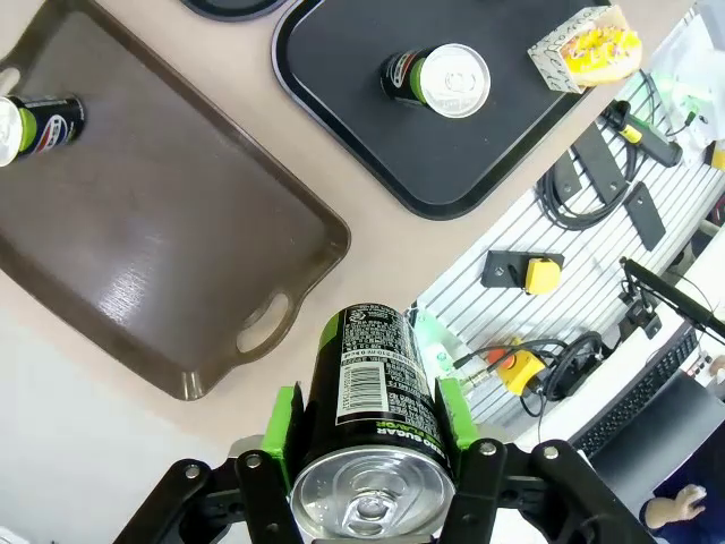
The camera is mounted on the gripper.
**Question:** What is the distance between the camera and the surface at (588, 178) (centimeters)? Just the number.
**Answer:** 60.2

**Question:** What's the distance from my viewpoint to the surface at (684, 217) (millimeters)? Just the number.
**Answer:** 699

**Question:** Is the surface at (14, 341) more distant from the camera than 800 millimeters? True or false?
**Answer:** False.

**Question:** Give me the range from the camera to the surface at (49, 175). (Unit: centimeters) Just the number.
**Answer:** 31.6

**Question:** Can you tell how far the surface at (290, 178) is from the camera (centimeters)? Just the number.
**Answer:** 36.3

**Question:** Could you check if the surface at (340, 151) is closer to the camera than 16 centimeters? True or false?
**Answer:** False.

